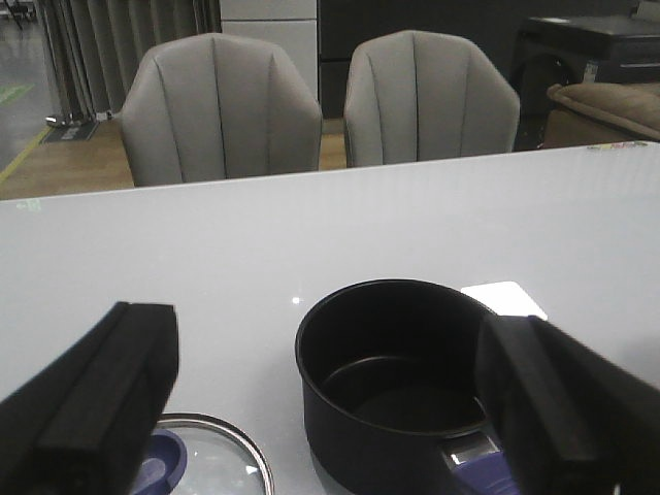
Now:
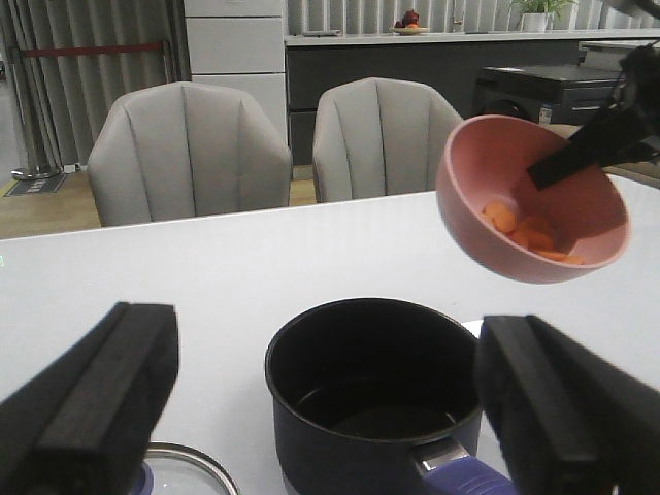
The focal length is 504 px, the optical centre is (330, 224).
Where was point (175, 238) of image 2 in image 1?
[206, 201]
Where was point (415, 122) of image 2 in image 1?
[451, 79]
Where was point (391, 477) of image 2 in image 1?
[418, 468]
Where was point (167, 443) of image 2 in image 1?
[198, 414]
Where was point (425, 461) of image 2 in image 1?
[454, 454]
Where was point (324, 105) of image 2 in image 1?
[357, 60]
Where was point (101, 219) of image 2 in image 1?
[133, 175]
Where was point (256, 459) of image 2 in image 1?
[284, 433]
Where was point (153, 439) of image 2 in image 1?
[186, 408]
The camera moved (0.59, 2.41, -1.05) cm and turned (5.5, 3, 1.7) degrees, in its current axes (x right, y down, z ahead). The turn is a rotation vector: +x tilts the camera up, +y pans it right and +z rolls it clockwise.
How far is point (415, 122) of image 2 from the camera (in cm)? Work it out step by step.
In image 1: (451, 79)
Lens distortion: small
With the camera's turn undone = (451, 79) rotated by (-5.5, -3, -1.7) degrees = (418, 128)
Shift in y = 128 - 122 = 6 px, too small to triangulate
Depth ≈ 142.5 cm
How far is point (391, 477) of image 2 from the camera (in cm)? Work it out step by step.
In image 1: (418, 468)
Lens distortion: small
With the camera's turn undone = (418, 468) rotated by (-5.5, -3, -1.7) degrees = (403, 526)
Shift in y = 526 - 477 = 49 px
Pixels from centre = 526 - 224 = 302 px
Depth = (focal length · move down - pixels from centre · move ahead) / shift = (504 · 2.41 - 302 · (-1.05)) / 49 = (1214.64 - (-317.1)) / 49 = 1531.74 / 49 = 31.3 cm
